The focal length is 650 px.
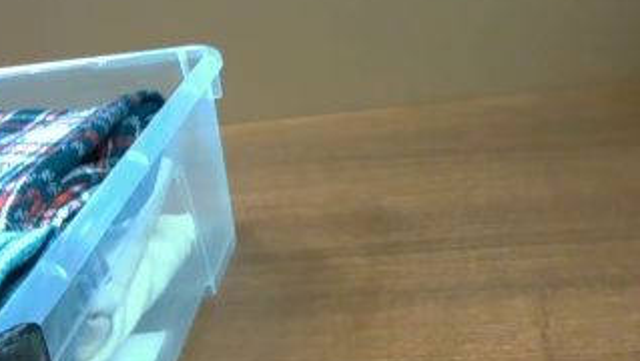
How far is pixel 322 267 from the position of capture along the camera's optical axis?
1.431ft

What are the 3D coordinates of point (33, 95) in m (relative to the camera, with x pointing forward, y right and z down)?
(0.452, -0.191, -0.058)

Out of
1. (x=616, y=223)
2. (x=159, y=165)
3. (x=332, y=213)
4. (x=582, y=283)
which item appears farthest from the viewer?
(x=332, y=213)

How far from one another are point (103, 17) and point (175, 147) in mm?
312

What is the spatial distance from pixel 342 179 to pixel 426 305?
16.8 centimetres

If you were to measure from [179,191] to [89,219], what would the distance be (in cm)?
9.8

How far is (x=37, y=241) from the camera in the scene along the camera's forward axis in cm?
25.7

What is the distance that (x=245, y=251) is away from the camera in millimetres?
469

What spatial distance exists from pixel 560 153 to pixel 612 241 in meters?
0.119

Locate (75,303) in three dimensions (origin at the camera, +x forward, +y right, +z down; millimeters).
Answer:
(251, -88, 44)

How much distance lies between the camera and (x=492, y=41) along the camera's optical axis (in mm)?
580

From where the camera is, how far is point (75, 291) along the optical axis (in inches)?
9.85

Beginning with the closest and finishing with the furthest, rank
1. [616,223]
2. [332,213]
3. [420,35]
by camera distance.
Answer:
1. [616,223]
2. [332,213]
3. [420,35]

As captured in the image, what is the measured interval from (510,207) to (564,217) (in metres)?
0.038

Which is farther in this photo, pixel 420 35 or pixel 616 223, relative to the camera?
pixel 420 35

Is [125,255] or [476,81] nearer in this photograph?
[125,255]

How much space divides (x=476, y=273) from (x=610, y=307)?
0.081 m

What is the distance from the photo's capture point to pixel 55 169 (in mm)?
328

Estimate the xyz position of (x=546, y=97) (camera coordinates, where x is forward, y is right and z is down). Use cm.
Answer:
(59.2, 21.4, -7.8)

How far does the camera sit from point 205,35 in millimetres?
605

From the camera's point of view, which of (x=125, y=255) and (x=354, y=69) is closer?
(x=125, y=255)

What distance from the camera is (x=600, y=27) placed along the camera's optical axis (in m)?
0.562

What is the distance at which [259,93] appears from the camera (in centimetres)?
63.3
